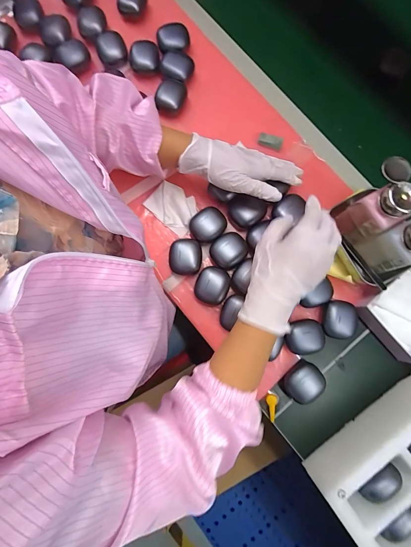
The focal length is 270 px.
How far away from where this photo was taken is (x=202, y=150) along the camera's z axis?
1.218ft

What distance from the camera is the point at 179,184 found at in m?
0.461

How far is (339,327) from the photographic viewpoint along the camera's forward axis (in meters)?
0.418

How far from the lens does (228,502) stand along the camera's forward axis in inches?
41.47

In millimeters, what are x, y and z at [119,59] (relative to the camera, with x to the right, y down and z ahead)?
(-151, -376, 481)

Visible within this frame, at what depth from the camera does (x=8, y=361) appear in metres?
0.156

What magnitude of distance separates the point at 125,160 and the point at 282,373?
1.279 ft

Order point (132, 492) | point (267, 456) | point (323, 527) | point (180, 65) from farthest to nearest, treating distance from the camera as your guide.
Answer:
point (323, 527), point (267, 456), point (180, 65), point (132, 492)

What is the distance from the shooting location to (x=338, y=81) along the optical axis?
599 mm

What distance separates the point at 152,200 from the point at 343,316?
1.157 ft

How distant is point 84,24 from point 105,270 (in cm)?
51.8

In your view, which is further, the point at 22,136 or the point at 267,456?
the point at 267,456

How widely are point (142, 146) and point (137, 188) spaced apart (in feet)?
0.366

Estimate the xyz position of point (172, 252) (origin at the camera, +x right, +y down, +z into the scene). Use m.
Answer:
(-0.051, -0.032, 0.428)

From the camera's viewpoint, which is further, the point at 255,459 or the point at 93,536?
the point at 255,459

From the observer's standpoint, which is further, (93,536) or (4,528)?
(93,536)

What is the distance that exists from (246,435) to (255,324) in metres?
0.114

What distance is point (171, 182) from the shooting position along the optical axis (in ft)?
1.519

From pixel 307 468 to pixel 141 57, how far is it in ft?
2.334

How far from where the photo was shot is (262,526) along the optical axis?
3.428ft

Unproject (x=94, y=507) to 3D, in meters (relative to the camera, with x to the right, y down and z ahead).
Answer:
(-0.080, 0.169, 0.198)

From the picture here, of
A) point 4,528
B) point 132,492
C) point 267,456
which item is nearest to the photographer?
point 4,528

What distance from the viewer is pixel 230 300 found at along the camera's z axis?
0.418m
